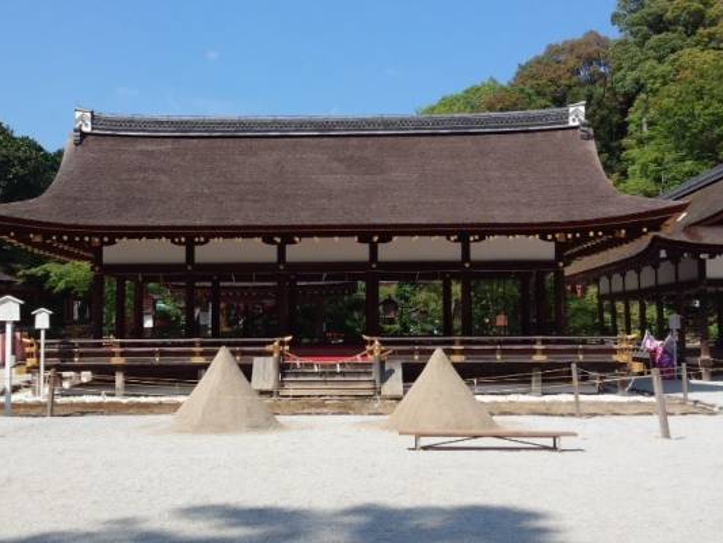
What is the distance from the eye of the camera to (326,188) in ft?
63.1

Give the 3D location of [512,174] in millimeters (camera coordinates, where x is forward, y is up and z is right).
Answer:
(20107, 2485, 3848)

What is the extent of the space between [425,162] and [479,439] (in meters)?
11.3

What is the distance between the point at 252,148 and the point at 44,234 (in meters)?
7.09

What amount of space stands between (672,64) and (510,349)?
114 ft

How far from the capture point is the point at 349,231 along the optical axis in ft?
55.7

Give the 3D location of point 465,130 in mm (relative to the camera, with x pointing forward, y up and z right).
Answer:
(22570, 4049, 3003)

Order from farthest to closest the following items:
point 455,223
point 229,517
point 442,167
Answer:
1. point 442,167
2. point 455,223
3. point 229,517

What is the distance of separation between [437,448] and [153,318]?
23.0 m

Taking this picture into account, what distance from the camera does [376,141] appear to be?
22.3m

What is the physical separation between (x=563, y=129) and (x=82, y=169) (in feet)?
43.7

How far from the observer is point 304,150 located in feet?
71.3

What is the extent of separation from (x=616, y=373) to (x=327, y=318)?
14990 mm

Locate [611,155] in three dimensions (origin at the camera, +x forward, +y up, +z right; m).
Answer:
(49.12, 7.22, 15.50)

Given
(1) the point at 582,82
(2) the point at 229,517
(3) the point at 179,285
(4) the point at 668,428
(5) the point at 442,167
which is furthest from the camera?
(1) the point at 582,82

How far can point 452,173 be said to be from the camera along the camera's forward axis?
20240mm

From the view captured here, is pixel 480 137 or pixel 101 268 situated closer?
pixel 101 268

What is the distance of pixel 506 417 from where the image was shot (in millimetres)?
13876

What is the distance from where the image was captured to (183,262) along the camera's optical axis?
60.3 feet

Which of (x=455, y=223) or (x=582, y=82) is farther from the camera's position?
(x=582, y=82)

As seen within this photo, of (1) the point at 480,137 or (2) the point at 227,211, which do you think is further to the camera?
(1) the point at 480,137

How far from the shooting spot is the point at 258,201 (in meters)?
18.4

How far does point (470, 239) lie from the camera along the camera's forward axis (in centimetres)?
1823
